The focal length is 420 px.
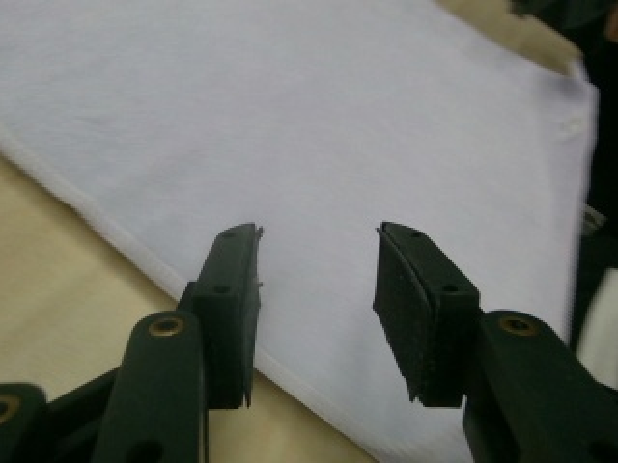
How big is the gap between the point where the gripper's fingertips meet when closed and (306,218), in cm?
8.9

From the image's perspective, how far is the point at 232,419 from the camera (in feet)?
0.46

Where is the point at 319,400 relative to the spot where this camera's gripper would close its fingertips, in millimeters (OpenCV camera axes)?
(3, 55, 41)

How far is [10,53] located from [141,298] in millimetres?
143

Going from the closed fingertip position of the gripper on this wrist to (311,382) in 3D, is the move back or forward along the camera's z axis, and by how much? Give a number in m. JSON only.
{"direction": "forward", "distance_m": 0.045}

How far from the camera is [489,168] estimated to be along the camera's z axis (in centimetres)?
28.6

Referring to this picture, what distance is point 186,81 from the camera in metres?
0.22

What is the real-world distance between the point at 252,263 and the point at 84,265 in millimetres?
90

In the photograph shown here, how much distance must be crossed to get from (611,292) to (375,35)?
9.73 inches

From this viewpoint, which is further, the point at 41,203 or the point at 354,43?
the point at 354,43

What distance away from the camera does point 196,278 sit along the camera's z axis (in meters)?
0.16

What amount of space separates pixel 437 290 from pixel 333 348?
0.342ft

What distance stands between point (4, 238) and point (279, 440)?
0.397ft

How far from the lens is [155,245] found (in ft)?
0.54

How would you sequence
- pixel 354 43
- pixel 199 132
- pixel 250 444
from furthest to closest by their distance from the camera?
pixel 354 43 > pixel 199 132 > pixel 250 444

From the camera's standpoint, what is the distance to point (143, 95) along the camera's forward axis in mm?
207

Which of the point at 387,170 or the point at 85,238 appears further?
the point at 387,170

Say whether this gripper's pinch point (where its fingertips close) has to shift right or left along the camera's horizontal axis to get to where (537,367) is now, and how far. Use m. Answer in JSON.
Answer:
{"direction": "right", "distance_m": 0.030}

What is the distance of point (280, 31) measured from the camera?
0.930 feet

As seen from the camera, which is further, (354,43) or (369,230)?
(354,43)

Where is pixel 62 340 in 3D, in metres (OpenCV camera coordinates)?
(-0.081, 0.036, 0.131)

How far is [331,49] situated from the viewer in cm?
29.5

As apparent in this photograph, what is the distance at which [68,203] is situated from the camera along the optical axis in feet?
0.52

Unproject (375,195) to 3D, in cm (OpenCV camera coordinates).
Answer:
(3.5, -1.9, 23.0)

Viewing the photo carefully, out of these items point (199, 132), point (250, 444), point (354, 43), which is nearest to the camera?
point (250, 444)

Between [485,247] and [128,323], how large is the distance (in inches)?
7.47

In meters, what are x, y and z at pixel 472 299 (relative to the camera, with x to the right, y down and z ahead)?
(0.027, 0.012, 0.072)
